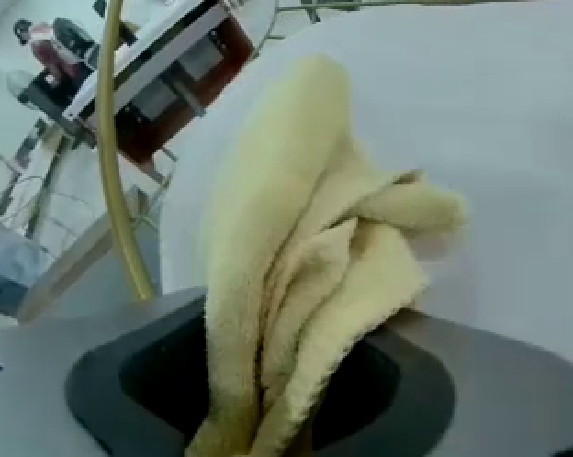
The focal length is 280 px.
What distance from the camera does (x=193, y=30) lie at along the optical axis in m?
0.633

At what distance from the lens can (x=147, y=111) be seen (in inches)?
40.96

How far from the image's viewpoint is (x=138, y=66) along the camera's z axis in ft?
2.127

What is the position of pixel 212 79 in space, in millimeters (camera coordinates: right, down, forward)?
(-313, -606, 1002)

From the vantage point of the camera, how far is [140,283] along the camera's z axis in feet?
0.504

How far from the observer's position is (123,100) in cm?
68.5

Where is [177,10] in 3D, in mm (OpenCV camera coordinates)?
(-311, -594, 572)

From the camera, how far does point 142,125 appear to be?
41.98 inches

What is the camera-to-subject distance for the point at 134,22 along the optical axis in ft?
12.619

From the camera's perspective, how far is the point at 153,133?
1.034 metres

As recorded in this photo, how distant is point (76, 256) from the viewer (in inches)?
54.24
